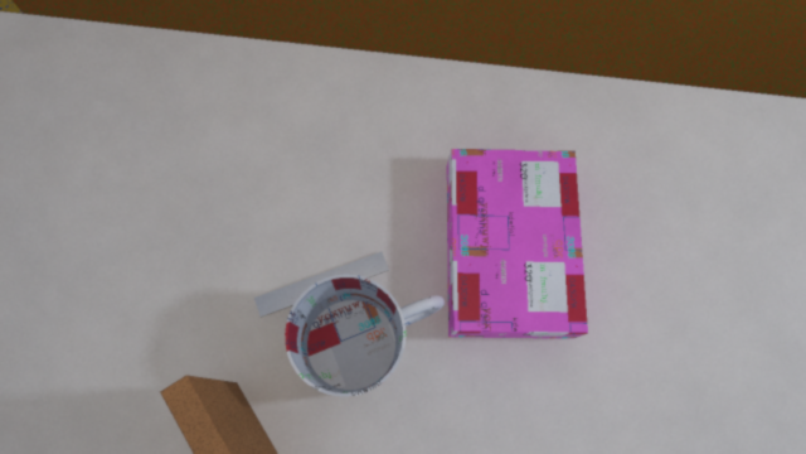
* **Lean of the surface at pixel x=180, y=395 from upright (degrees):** 90°
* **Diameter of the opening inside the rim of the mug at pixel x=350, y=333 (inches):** 3 inches
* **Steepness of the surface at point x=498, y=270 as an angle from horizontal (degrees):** 0°
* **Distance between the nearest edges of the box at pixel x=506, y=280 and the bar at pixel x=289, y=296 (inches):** 2 inches
